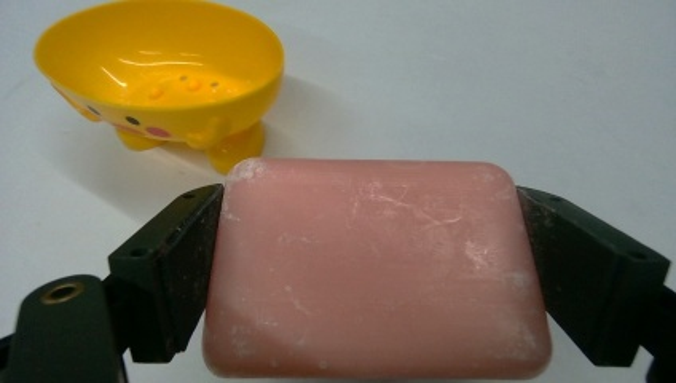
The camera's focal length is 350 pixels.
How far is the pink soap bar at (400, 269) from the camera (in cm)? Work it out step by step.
Physical size: about 7.2 cm
Endpoints: (213, 267), (534, 271)
Apparent size = sqrt((534 - 213)^2 + (271 - 267)^2) = 321 px
Distance = focal length * physical size / apparent size = 350 * 7.2 / 321 = 7.9 cm
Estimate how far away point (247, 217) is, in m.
0.08
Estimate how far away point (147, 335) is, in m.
0.07
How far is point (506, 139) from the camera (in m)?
0.19
